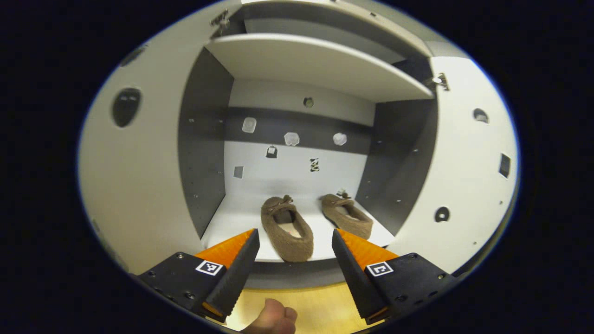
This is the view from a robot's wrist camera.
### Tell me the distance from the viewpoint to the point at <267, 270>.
Approx. 35 centimetres.

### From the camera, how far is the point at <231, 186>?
Approx. 45 centimetres.

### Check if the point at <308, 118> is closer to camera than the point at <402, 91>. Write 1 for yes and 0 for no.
0

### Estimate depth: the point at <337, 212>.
Approx. 35 centimetres.

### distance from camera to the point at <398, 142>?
Approx. 33 centimetres.

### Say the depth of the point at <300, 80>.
Approx. 35 centimetres.

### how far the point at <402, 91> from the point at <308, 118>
Approx. 28 centimetres.

